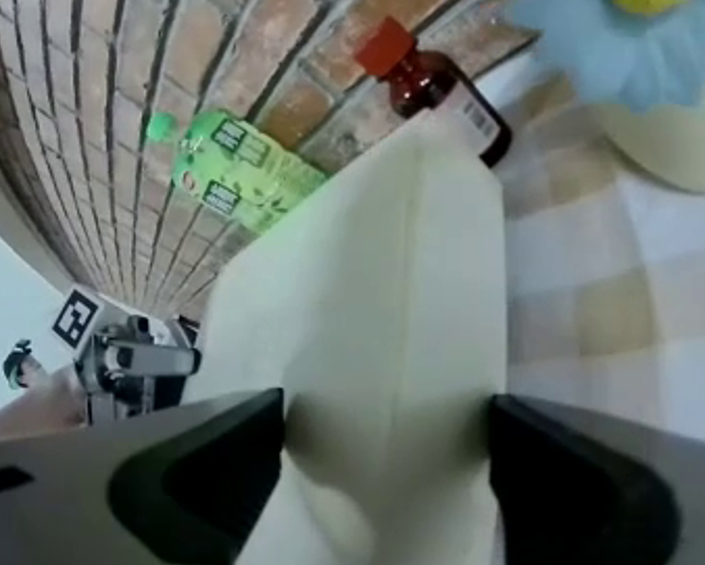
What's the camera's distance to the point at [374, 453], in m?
0.072 metres

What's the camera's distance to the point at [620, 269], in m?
0.096 metres

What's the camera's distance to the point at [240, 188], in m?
0.281 metres

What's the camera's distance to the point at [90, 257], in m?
1.112 metres

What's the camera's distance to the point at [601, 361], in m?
0.093 metres

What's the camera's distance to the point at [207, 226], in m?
0.571 metres

